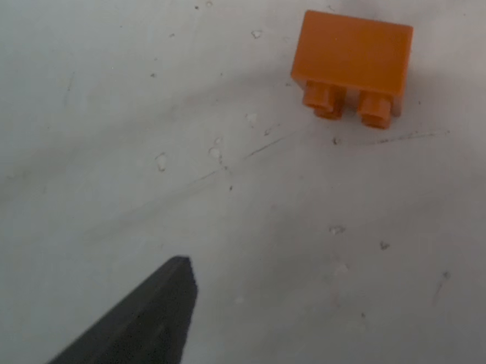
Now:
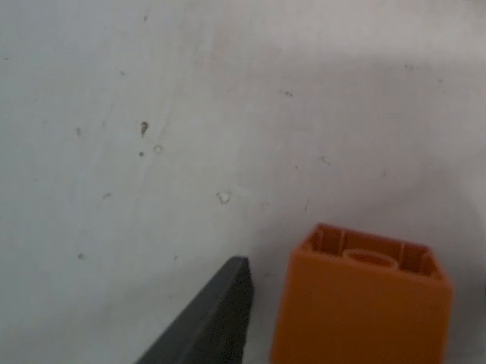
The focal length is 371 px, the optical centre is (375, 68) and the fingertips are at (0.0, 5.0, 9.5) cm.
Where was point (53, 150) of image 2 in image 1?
[133, 7]
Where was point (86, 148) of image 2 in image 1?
[156, 5]
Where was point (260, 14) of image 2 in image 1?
out of view
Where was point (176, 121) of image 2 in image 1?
out of view
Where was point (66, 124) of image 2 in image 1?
out of view
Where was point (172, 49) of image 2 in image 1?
out of view
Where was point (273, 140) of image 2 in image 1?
out of view
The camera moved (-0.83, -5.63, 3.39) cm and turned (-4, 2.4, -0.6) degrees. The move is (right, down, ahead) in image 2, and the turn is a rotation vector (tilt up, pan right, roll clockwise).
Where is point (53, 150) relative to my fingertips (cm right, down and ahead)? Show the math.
Match in image 1: (133, 7)
Lens distortion: small
With the camera's turn undone = (133, 7) rotated by (4, -2.4, 0.6) degrees = (107, -25)
Disparity in y = -25 - 150 = -175 px
Pixels from centre = -25 - 68 = -93 px
Depth = (focal length · move down - pixels from centre · move ahead) / disparity = (371 · (-5.63) - (-93) · 3.39) / (-175) = (-2088.73 - (-315.27)) / (-175) = -1773.46 / (-175) = 10.1 cm
Right of the camera ≈ -8.7 cm
Down from the camera ≈ 2.1 cm
From the fingertips = (right, down, depth) - fingertips = (-8.7, 2.1, 10.1) - (0.0, 5.0, 9.5) = (-8.7, -2.9, 0.6) cm
If I closed now, would that point be between the fingertips? no
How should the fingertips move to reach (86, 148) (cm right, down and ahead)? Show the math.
Match in image 1: (156, 5)
Lens distortion: small
With the camera's turn undone = (156, 5) rotated by (4, -2.4, 0.6) degrees = (132, -27)
Disparity in y = -27 - 148 = -175 px
Pixels from centre = -27 - 68 = -95 px
Depth = (focal length · move down - pixels from centre · move ahead) / disparity = (371 · (-5.63) - (-95) · 3.39) / (-175) = (-2088.73 - (-322.05)) / (-175) = -1766.68 / (-175) = 10.1 cm
Right of the camera ≈ -7.9 cm
Down from the camera ≈ 2.0 cm
From the fingertips = (right, down, depth) - fingertips = (-7.9, 2.0, 10.1) - (0.0, 5.0, 9.5) = (-7.9, -3.0, 0.6) cm
If I closed now, would that point be between the fingertips? no
